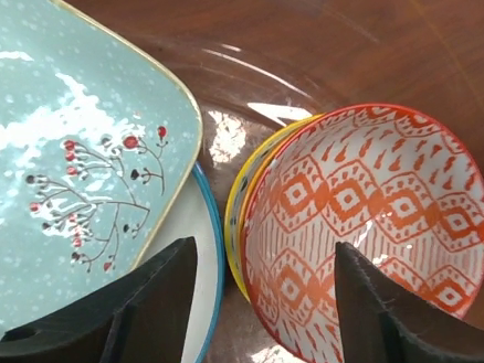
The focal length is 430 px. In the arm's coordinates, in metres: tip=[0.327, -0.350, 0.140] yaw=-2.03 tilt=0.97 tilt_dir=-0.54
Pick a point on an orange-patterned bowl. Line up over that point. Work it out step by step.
Orange-patterned bowl: at (375, 177)
Going straight down, the gripper lands at: (256, 247)
Gap right in the picture ≈ 0.063 m
Gap up in the picture ≈ 0.035 m
Picture right, in the arm's axes = (cos(yaw), sin(yaw)) = (cos(-2.03), sin(-2.03)) = (-0.443, -0.896)
Picture up, in the arm's axes = (-sin(yaw), cos(yaw)) = (0.896, -0.443)
Move = gap right * picture right + gap up * picture up = 0.063 * (-0.443, -0.896) + 0.035 * (0.896, -0.443) = (0.003, -0.072) m
New position = tip + move = (0.327, -0.350) + (0.003, -0.072) = (0.330, -0.422) m
Length of the move = sqrt(0.003^2 + (-0.072)^2) = 0.072 m
Lined up to begin with (within 0.02 m)? 0.072 >= 0.02, so no
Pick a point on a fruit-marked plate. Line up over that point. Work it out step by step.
Fruit-marked plate: at (65, 138)
Going straight down, the gripper lands at: (256, 247)
Gap right in the picture ≈ -0.087 m
Gap up in the picture ≈ 0.050 m
Picture right, in the arm's axes = (cos(yaw), sin(yaw)) = (cos(-2.03), sin(-2.03)) = (-0.443, -0.896)
Picture up, in the arm's axes = (-sin(yaw), cos(yaw)) = (0.896, -0.443)
Move = gap right * picture right + gap up * picture up = -0.087 * (-0.443, -0.896) + 0.050 * (0.896, -0.443) = (0.083, 0.056) m
New position = tip + move = (0.327, -0.350) + (0.083, 0.056) = (0.410, -0.294) m
Length of the move = sqrt(0.083^2 + 0.056^2) = 0.100 m
Lined up to begin with (within 0.02 m)? 0.100 >= 0.02, so no
